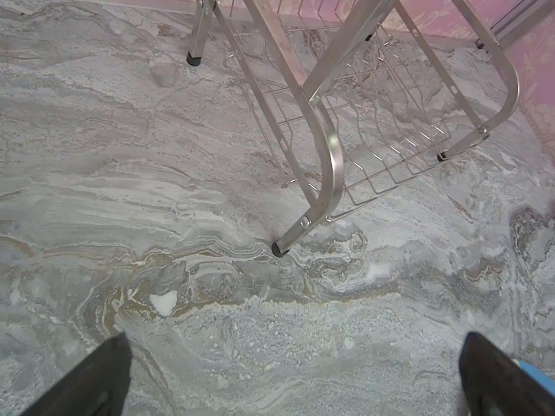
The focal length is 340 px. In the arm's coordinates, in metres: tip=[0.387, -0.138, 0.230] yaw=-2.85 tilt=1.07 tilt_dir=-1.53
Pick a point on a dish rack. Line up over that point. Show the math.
Dish rack: at (367, 116)
Where the gripper would land: (173, 373)
Gap right in the picture ≈ 0.219 m
Gap up in the picture ≈ 0.300 m
Picture right, in the arm's axes = (cos(yaw), sin(yaw)) = (cos(-2.85), sin(-2.85)) = (-0.958, -0.287)
Picture up, in the arm's axes = (-sin(yaw), cos(yaw)) = (0.287, -0.958)
Move = gap right × picture right + gap up × picture up = 0.219 × (-0.958, -0.287) + 0.300 × (0.287, -0.958) = (-0.124, -0.350) m
Goal = tip + move = (0.387, -0.138) + (-0.124, -0.350) = (0.263, -0.488) m
Distance to move = √((-0.124)² + (-0.350)²) = 0.371 m
Lined up before the move (within 0.02 m)? 0.371 ≥ 0.02, so no
